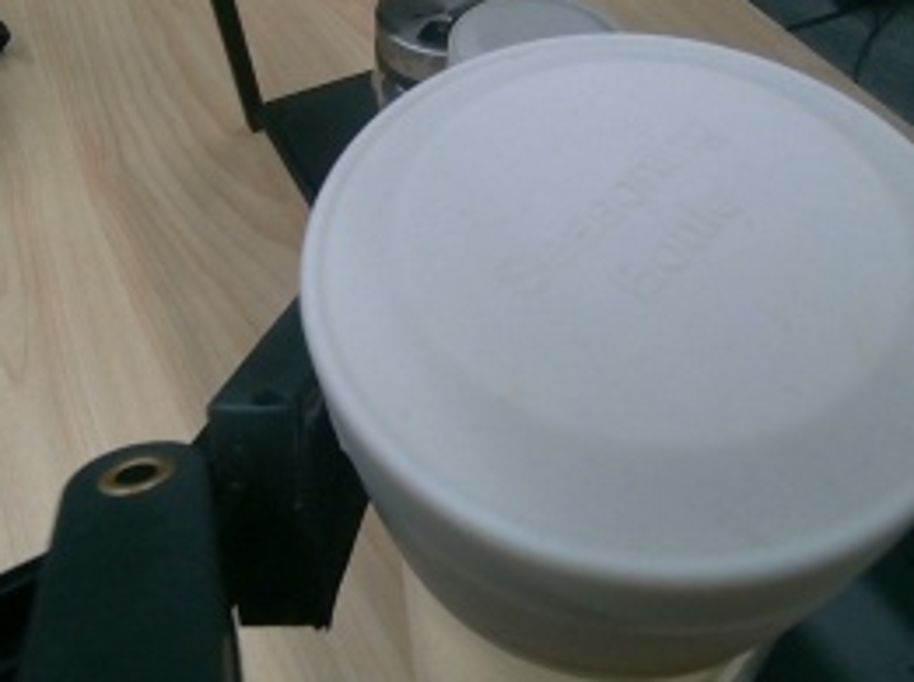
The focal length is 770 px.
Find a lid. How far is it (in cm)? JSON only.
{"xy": [653, 316], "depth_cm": 6.7}
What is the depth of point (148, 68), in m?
0.432
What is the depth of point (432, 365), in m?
0.064
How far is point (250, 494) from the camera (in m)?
0.071
